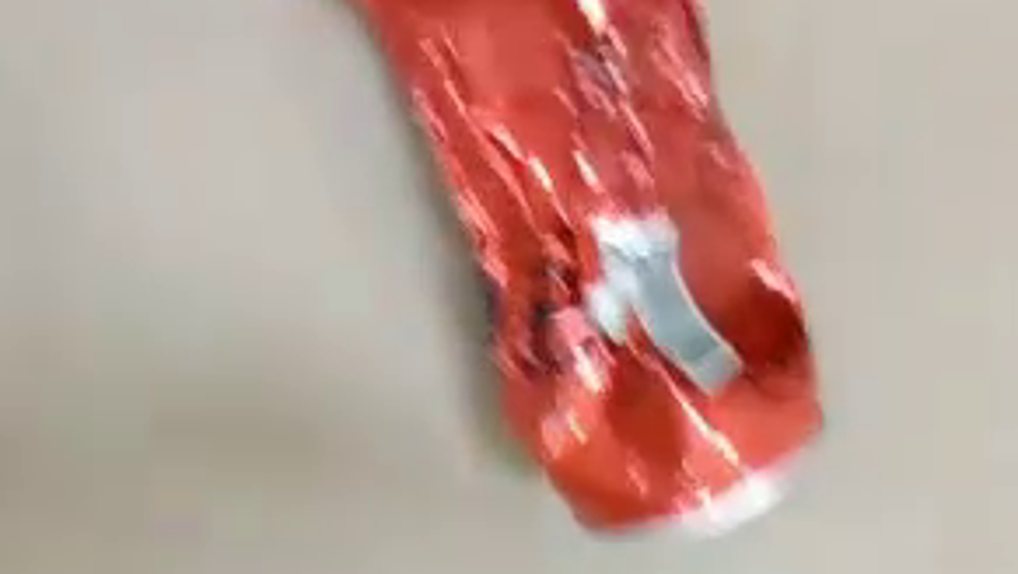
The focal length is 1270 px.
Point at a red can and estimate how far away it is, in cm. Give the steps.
Location: (578, 148)
Edge pixels: (453, 200), (715, 102)
Size in the image = √((715 - 453)² + (200 - 102)²) = 280 px
Actual size ≈ 4.8 cm
Distance = focal length · actual size / size in the image = 1270 · 4.8 / 280 = 21.8 cm
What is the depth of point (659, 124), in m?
0.201
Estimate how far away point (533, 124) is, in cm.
19.9
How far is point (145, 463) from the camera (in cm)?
22.1
